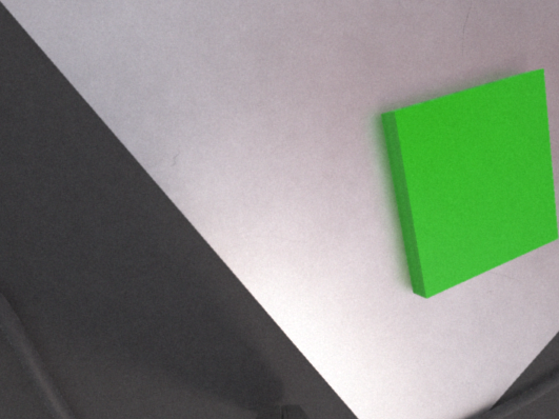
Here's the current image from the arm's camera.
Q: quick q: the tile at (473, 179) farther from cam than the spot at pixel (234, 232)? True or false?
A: True
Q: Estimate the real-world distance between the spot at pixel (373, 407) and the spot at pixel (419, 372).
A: Approximately 2.4 centimeters
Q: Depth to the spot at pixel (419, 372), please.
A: Approximately 17.2 centimeters
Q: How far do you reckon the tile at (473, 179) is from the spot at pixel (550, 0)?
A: Approximately 7.9 centimeters
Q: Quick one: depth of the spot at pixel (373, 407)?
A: Approximately 16.5 centimeters
